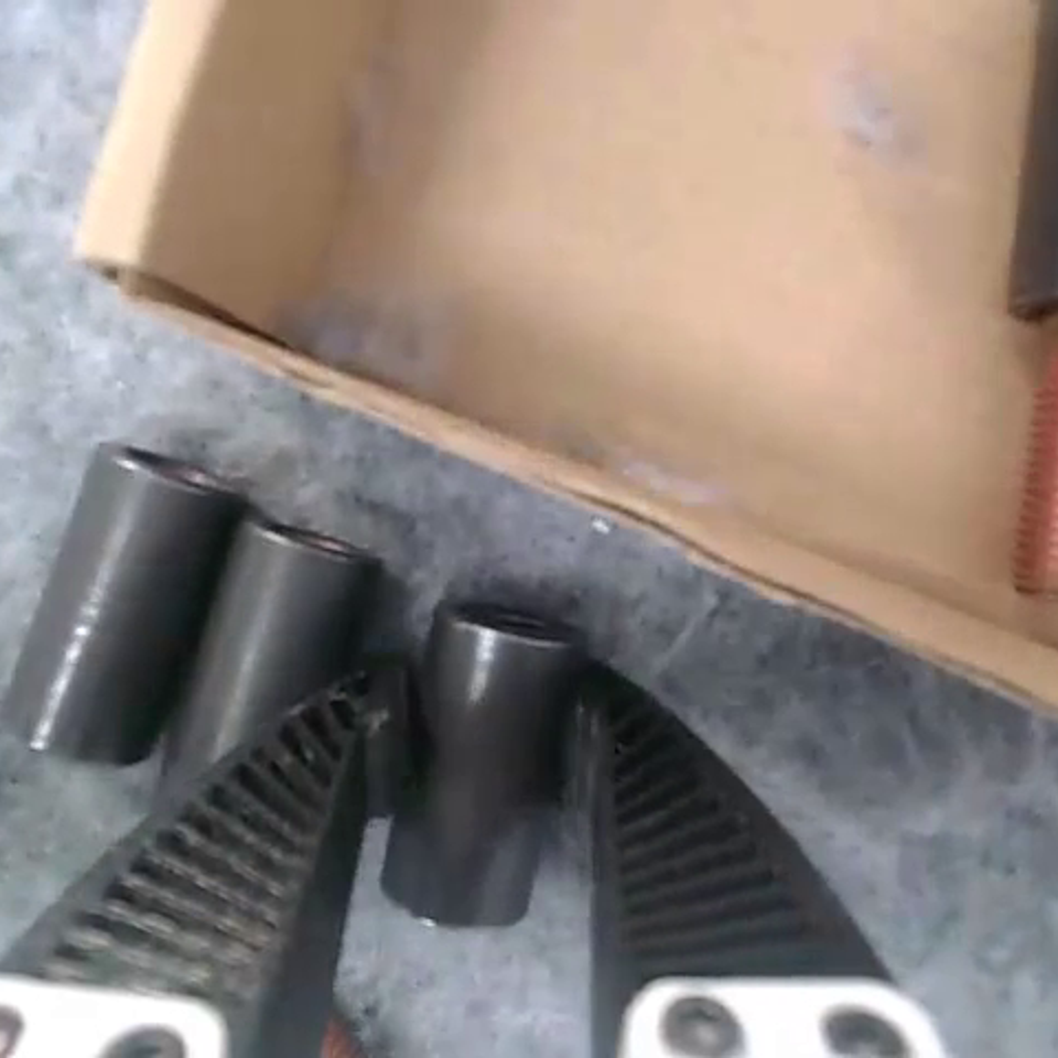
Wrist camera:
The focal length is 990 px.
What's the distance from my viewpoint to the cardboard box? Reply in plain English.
The range from the camera to the cardboard box is 0.128 m.
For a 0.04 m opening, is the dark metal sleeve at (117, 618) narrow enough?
yes
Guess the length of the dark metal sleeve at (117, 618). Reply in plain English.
The longest visible dimension of the dark metal sleeve at (117, 618) is 0.039 m.
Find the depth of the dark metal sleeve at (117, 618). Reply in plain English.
The estimated depth of the dark metal sleeve at (117, 618) from the camera is 0.123 m.
